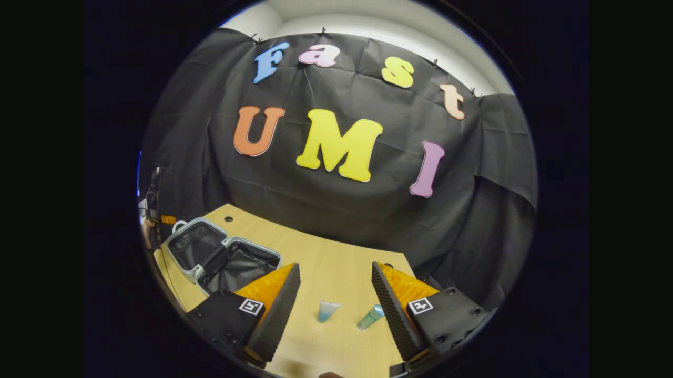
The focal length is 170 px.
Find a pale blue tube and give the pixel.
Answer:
[327, 311]

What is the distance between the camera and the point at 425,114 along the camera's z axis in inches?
27.01

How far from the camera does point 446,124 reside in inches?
27.41

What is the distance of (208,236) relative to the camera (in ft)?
1.825

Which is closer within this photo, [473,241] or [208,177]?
[473,241]

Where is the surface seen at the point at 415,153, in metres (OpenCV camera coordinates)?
(0.369, -0.206, 0.712)

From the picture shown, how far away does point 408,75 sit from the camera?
62.8 centimetres

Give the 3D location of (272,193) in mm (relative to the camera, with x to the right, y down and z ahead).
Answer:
(-354, 17, 838)

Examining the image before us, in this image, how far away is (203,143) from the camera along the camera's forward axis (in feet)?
2.823

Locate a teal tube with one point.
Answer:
(371, 317)

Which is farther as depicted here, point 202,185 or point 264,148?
point 202,185

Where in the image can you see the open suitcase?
(223, 258)

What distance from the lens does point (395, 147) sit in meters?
0.709

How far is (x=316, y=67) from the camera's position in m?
0.636

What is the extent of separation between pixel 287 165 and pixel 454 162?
92.1 centimetres

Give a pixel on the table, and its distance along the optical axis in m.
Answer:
(336, 263), 0.660 m

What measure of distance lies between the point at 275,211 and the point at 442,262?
119.5 centimetres

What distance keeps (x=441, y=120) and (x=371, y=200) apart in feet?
2.120

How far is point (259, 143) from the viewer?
0.801 metres

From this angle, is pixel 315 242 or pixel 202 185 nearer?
pixel 315 242

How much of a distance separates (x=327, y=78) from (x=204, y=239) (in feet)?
3.486
